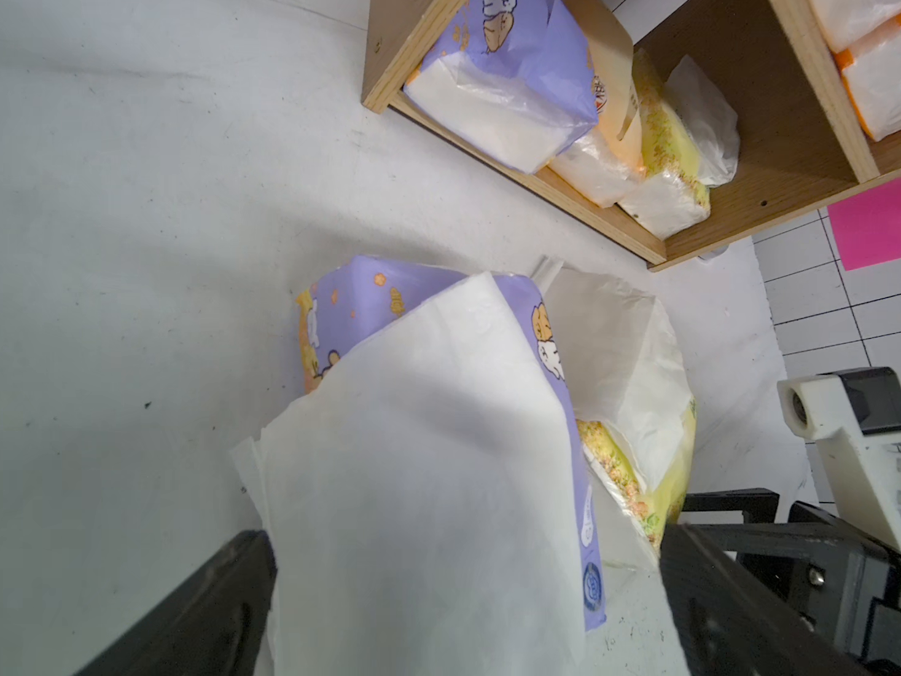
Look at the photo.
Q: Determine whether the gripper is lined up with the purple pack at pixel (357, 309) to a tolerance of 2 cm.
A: no
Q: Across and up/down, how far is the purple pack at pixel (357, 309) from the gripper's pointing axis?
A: 3.0 cm to the left / 3.0 cm up
